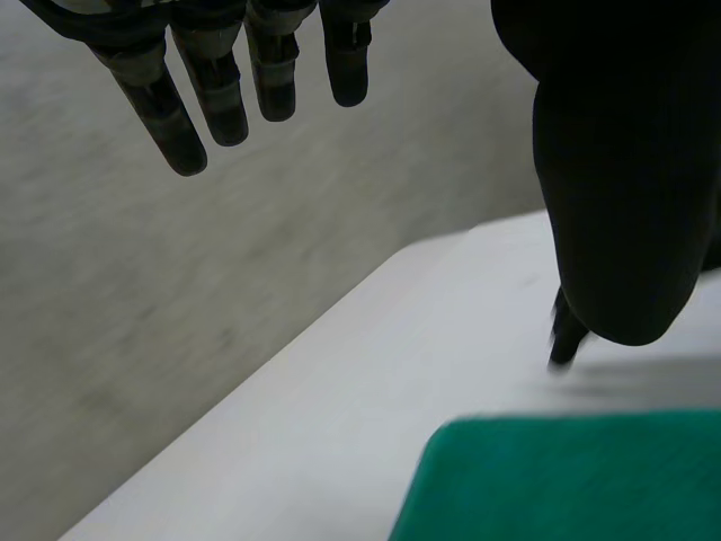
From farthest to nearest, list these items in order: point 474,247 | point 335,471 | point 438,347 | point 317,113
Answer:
point 317,113 → point 474,247 → point 438,347 → point 335,471

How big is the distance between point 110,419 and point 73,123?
1.263ft

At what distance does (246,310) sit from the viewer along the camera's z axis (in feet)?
2.303

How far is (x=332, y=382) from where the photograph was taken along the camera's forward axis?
1.752 ft

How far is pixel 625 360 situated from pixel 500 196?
3.240 ft

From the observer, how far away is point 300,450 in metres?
0.438

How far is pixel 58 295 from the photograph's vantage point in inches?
21.12

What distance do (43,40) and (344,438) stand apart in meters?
0.611

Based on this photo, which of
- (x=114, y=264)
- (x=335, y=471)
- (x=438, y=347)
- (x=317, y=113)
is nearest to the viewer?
(x=335, y=471)

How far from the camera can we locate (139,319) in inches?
23.44

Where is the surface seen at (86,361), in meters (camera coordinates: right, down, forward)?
(-0.344, 0.109, 0.548)

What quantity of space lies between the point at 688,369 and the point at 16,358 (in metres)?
0.655

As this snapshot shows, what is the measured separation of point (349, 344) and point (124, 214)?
1.162 ft

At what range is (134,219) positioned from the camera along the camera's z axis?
605 millimetres

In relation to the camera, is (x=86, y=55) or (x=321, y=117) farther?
(x=321, y=117)

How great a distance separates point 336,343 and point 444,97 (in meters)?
0.778

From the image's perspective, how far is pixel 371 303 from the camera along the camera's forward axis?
2.375ft

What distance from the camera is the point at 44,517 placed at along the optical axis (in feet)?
1.655

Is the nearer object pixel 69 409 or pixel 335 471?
pixel 335 471

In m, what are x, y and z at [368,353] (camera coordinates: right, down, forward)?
(0.009, 0.100, 0.559)

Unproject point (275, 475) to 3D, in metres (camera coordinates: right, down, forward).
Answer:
(-0.082, 0.192, 0.421)

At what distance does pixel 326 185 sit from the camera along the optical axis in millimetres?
840
